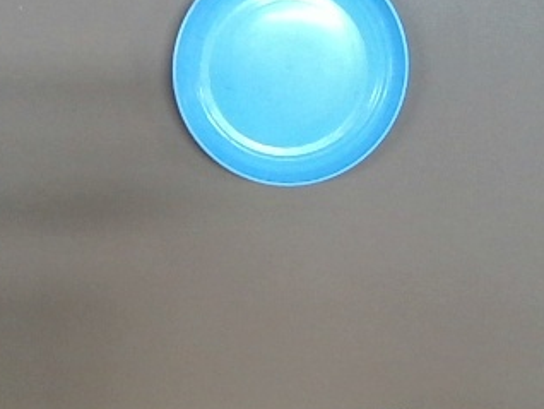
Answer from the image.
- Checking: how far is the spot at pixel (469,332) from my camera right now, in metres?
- About 0.660 m from the camera.
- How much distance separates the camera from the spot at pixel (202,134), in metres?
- Close to 0.573 m.
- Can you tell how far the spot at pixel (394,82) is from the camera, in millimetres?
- Maybe 569 mm.
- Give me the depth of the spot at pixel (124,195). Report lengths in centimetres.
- The depth is 60.3 cm.
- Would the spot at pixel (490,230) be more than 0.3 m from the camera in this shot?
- yes
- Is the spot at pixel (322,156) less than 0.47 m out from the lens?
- no
